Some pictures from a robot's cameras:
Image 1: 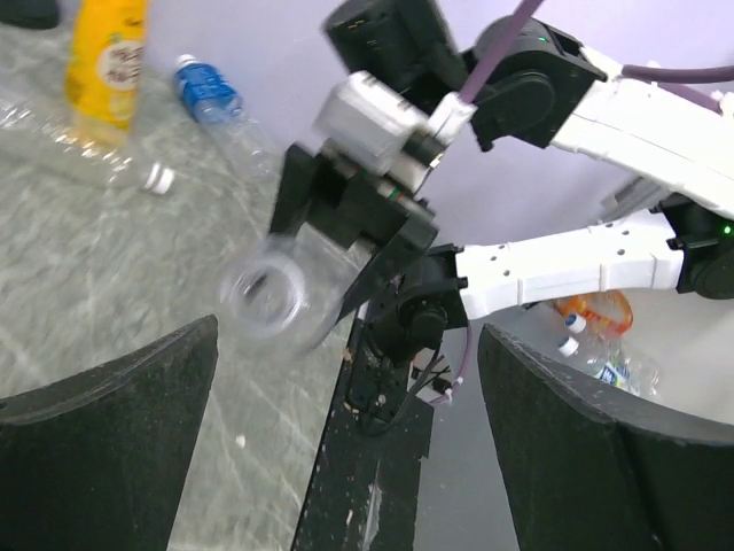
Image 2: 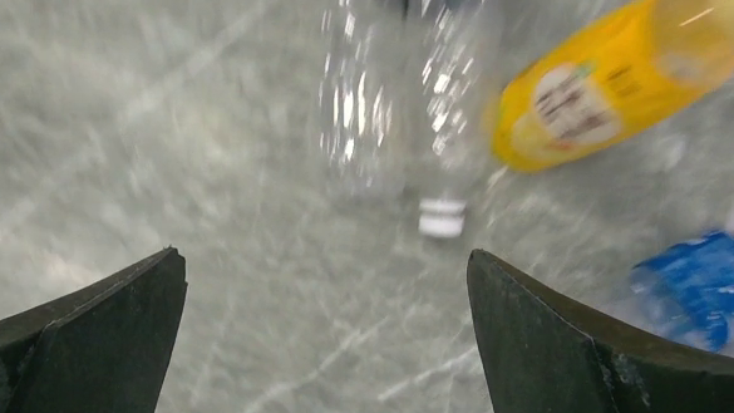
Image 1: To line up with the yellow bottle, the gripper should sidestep left.
